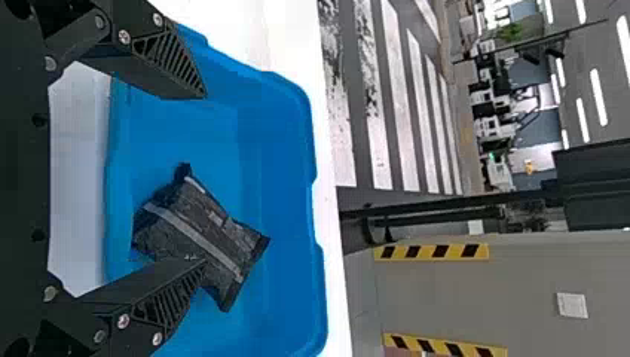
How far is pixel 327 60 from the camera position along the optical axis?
2.280m

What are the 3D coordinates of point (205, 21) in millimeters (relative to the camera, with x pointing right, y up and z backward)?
(-140, 191, -394)

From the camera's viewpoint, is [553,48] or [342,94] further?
[553,48]

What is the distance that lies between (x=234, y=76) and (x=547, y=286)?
2192 millimetres

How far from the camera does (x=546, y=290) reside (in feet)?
6.075

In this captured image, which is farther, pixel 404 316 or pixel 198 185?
pixel 404 316

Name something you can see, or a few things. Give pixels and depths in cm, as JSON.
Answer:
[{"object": "packet", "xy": [195, 235], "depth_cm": 29.5}]

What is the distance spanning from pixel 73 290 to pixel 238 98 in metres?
0.249

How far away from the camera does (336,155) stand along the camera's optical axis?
219.8cm

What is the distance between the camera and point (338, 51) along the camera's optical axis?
95.93 inches

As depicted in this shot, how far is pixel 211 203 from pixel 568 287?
2198 mm

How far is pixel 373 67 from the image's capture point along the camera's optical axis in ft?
9.888

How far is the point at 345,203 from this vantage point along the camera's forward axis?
7.272 feet

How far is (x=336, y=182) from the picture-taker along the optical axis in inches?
84.59

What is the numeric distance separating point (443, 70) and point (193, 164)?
655.3cm

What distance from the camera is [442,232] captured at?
4327 millimetres

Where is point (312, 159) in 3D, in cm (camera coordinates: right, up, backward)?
(-0.9, 2.2, -42.0)

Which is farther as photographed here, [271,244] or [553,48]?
[553,48]
